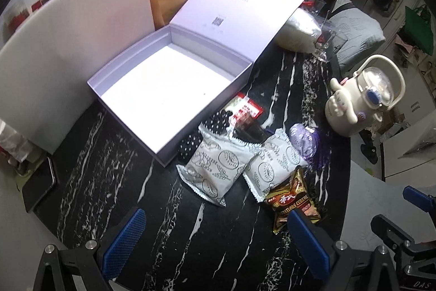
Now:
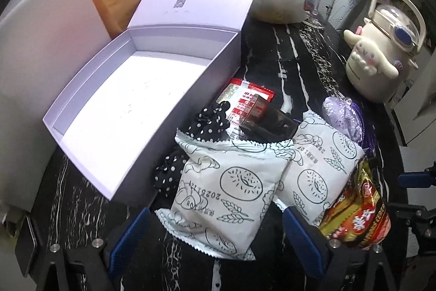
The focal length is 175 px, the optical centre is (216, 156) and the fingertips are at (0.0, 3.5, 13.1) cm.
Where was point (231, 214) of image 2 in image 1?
[219, 173]
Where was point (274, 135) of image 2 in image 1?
[252, 139]
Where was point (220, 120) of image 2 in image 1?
[225, 122]
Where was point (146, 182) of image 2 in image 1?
[173, 147]
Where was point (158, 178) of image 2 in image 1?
[182, 147]
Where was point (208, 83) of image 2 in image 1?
[224, 95]
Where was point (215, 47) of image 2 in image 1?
[233, 65]
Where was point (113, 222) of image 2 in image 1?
[140, 171]
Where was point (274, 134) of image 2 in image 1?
[253, 138]
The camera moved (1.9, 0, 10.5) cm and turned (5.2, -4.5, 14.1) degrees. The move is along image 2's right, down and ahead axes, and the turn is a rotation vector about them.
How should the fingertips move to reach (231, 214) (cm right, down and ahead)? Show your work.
Match in image 1: (219, 173)
Lens distortion: too large to triangulate
Depth: about 10.1 cm
Right of the camera: about 0.9 cm
Down from the camera: about 3.5 cm
From the fingertips = (right, down, depth) - fingertips = (0.9, 3.5, 10.1) - (0.0, 3.5, 13.1) = (0.9, 0.0, -3.0) cm
Is that point where the fingertips would close? maybe
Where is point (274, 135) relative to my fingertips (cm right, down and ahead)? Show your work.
Match in image 1: (252, 139)
Lens distortion: too large to triangulate
Depth: about 14.7 cm
Right of the camera: about 5.1 cm
Down from the camera: about -1.9 cm
From the fingertips = (right, down, depth) - fingertips = (5.1, -1.9, 14.7) - (0.0, 3.5, 13.1) = (5.1, -5.4, 1.6) cm
Is that point where the fingertips would close? no
